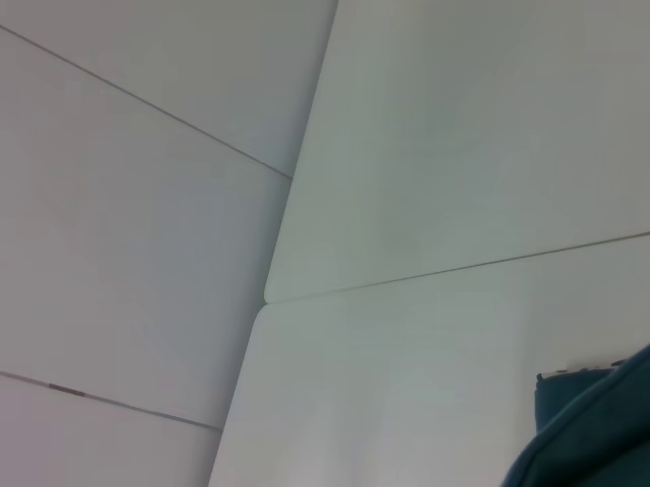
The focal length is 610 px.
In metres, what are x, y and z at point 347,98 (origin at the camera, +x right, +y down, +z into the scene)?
(0.023, -0.207, 0.860)

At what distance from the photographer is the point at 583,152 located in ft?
1.58

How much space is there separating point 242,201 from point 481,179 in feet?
1.41

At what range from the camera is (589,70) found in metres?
0.51

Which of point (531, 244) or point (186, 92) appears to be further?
point (186, 92)

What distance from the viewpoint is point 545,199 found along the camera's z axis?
0.49m

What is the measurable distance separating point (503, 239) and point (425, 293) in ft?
0.31

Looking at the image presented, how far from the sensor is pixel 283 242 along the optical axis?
85.7 centimetres

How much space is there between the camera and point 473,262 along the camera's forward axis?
0.53 m

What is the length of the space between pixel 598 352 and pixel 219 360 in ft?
1.84

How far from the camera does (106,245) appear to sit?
0.79 meters

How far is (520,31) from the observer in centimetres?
60.2

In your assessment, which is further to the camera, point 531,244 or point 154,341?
point 154,341

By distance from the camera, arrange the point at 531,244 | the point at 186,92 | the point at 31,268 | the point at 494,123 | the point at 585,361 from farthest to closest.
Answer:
the point at 186,92 > the point at 31,268 > the point at 494,123 > the point at 531,244 > the point at 585,361

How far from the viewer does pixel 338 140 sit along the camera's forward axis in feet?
2.74

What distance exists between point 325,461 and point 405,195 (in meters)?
0.28

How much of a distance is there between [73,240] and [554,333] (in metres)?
0.59

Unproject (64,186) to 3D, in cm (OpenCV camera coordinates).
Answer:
(-33.4, -7.6, 77.7)

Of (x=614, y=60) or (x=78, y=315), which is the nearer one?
(x=614, y=60)

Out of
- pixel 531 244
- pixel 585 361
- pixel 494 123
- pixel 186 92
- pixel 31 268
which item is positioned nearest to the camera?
pixel 585 361

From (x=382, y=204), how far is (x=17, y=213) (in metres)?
0.44

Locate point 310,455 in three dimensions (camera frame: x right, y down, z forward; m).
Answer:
(-0.021, 0.211, 0.624)

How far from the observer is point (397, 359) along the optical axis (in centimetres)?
56.9
